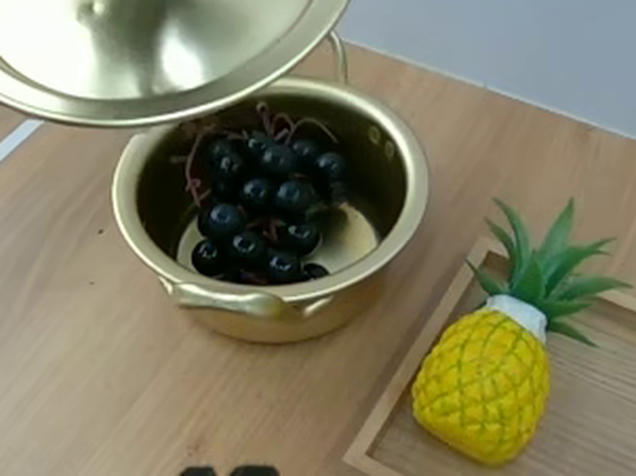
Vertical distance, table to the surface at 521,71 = 2.2 centimetres
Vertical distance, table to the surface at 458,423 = 5.3 centimetres
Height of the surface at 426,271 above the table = 0.0 centimetres
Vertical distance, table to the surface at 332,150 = 4.1 centimetres
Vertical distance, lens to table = 38.0 centimetres
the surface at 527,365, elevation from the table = 6.3 centimetres
